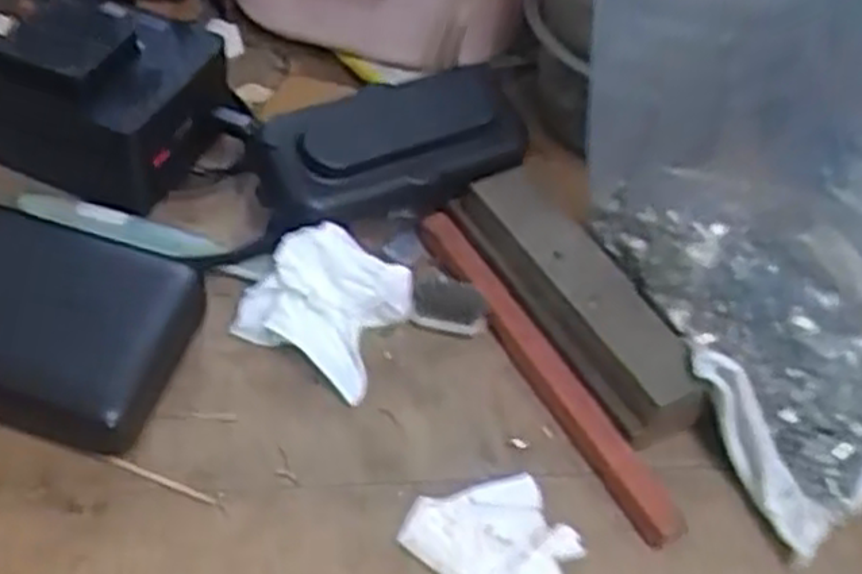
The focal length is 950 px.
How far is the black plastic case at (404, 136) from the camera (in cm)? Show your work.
Edge pixels: (259, 176), (524, 123)
Actual size ~ 10.6 cm
Size in the image = sqrt((524 - 259)**2 + (176 - 123)**2) = 270 px
Depth = focal length * actual size / size in the image = 950 * 10.6 / 270 = 37.3 cm
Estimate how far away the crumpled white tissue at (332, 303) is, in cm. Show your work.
Edge pixels: (278, 243), (406, 320)
Actual size ~ 5.3 cm
Size in the image = sqrt((406 - 278)**2 + (320 - 243)**2) = 149 px
Depth = focal length * actual size / size in the image = 950 * 5.3 / 149 = 33.8 cm
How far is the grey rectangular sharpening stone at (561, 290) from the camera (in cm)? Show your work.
Edge pixels: (485, 179), (685, 428)
Actual size ~ 11.5 cm
Size in the image = sqrt((685 - 485)**2 + (428 - 179)**2) = 319 px
Depth = focal length * actual size / size in the image = 950 * 11.5 / 319 = 34.2 cm
